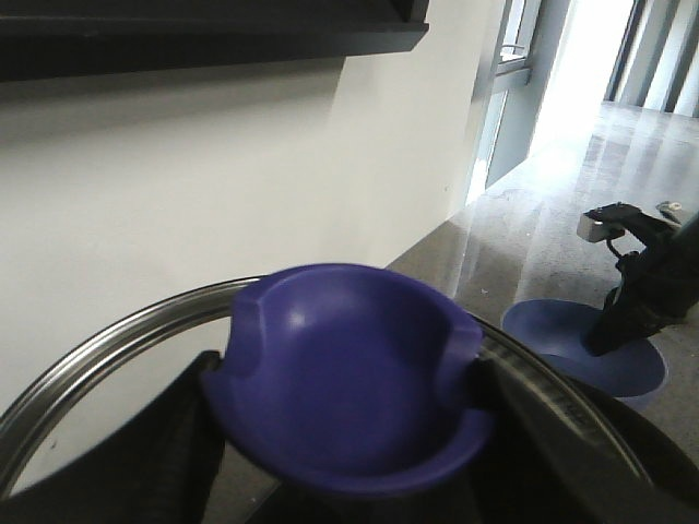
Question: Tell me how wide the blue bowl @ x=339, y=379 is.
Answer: 56mm.

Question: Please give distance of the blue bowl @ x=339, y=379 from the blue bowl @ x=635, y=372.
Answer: 511mm.

